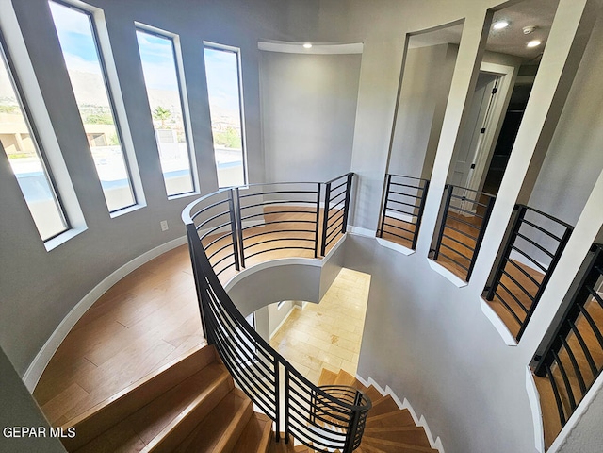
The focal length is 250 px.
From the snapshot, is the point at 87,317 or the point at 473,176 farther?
the point at 473,176

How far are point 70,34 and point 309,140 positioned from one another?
9.94ft

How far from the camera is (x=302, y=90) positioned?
408 cm

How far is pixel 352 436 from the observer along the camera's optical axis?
81.5 inches

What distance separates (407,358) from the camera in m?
3.31

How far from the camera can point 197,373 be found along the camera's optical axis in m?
1.79

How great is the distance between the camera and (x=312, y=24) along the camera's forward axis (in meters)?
3.02

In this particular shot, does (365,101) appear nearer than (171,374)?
No

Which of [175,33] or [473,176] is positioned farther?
[473,176]

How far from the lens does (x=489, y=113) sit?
3.81 meters

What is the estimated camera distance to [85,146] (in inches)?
85.4

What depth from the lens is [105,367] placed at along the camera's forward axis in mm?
1660

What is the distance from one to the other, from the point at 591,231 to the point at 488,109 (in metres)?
3.39

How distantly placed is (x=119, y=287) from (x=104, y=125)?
156cm

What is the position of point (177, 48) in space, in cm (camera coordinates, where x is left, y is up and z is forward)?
(135, 194, 276)

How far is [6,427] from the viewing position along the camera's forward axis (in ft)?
1.51

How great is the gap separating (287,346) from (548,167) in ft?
16.5

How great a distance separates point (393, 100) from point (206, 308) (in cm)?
290

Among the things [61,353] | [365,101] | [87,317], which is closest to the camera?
[61,353]

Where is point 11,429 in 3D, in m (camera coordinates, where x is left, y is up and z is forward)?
(0.54, -0.38, 0.47)

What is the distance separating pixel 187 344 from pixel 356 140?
9.57 feet

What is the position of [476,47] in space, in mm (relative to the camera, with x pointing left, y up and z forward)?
(-1519, 1552, 2193)

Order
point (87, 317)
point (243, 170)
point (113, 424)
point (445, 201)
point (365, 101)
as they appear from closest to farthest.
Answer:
point (113, 424) → point (87, 317) → point (445, 201) → point (365, 101) → point (243, 170)
